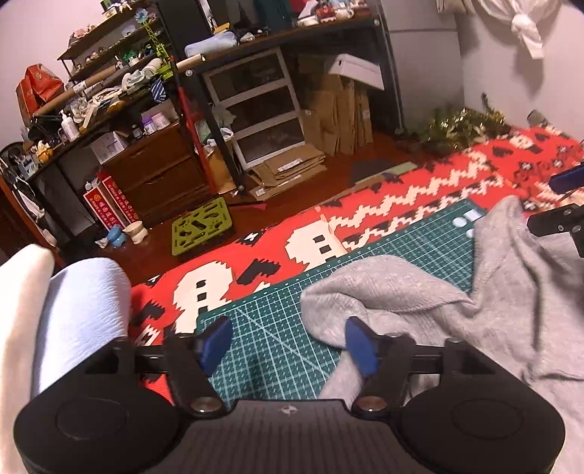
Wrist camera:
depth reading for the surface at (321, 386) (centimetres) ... 17.0
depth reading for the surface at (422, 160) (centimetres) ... 125.7
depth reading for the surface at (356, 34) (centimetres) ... 118.3
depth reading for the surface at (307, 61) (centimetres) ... 135.6
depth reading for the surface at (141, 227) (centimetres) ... 150.1
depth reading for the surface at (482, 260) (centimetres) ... 18.1
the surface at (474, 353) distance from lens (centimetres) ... 7.8
